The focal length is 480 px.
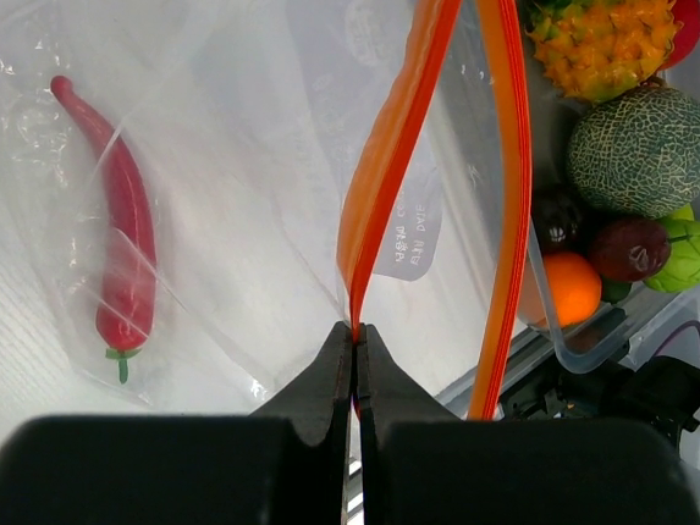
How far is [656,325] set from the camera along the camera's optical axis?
60.7 centimetres

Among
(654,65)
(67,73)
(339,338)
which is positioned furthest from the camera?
(654,65)

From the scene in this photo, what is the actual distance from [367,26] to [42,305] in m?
0.29

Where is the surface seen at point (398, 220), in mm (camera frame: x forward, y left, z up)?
(403, -42, 35)

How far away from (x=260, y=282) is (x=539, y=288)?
0.729 ft

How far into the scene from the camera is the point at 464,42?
39.7 centimetres

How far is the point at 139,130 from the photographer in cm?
30.5

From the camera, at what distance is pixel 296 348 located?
38.6 centimetres

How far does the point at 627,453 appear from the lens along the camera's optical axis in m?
0.03

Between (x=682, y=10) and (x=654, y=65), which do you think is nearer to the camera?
(x=654, y=65)

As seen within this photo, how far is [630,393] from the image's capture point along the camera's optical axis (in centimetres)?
43.6

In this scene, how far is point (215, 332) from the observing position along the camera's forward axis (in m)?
0.35

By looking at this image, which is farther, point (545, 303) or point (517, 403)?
point (517, 403)

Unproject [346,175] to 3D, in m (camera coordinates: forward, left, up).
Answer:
(0.376, 0.003, 0.068)

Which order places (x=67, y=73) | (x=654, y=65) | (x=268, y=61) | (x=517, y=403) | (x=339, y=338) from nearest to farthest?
(x=339, y=338) → (x=67, y=73) → (x=268, y=61) → (x=654, y=65) → (x=517, y=403)

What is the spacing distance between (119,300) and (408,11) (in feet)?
0.99

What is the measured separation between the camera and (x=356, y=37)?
35.6 cm

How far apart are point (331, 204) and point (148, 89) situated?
0.483ft

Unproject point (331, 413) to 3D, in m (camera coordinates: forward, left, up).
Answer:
(0.079, 0.003, -0.025)

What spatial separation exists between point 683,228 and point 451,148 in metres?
0.22

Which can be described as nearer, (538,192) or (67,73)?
(67,73)

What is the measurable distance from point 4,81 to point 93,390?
7.68 inches

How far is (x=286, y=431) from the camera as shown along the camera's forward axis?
0.04 metres
